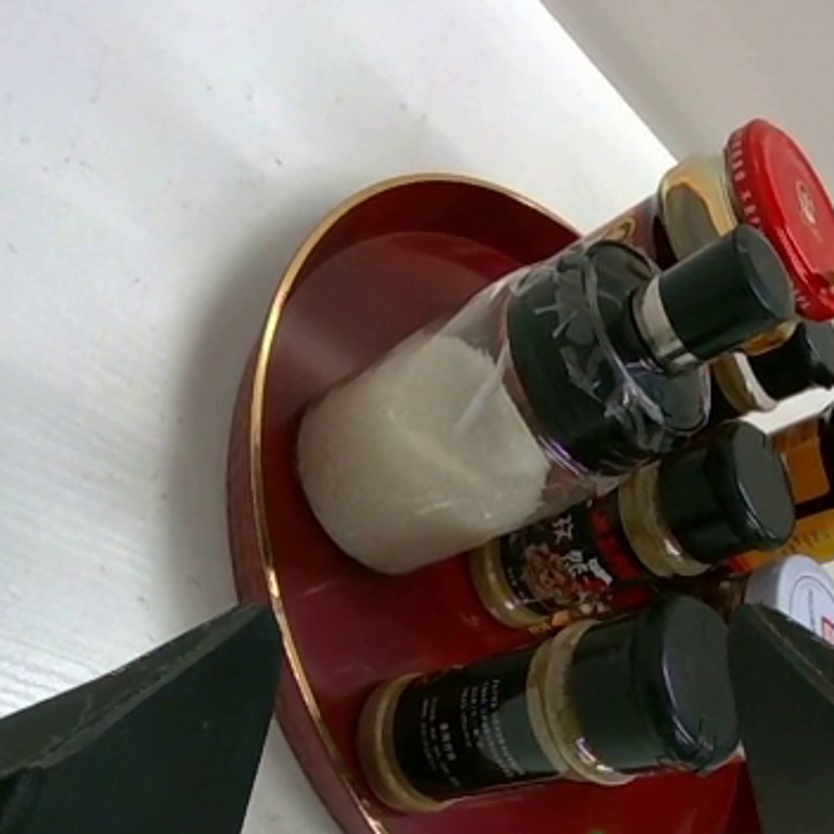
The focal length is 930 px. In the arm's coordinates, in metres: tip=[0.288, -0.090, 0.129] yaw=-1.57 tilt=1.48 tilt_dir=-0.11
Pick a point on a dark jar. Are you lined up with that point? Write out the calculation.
Dark jar: at (548, 711)
Spot straight below the gripper: (135, 762)
Offset right in the image ≈ 0.061 m
Offset up in the image ≈ 0.011 m
Image right, in the arm's axes = (cos(yaw), sin(yaw)) = (cos(-1.57), sin(-1.57)) = (0.001, -1.000)
Image up, in the arm's axes = (-sin(yaw), cos(yaw)) = (1.000, 0.001)
Move = offset right * image right + offset up * image up = 0.061 * (0.001, -1.000) + 0.011 * (1.000, 0.001) = (0.011, -0.061) m
New position = tip + move = (0.288, -0.090) + (0.011, -0.061) = (0.299, -0.151) m
Length of the move = sqrt(0.011^2 + (-0.061)^2) = 0.062 m
Lined up (within 0.02 m)? 0.062 >= 0.02, so no
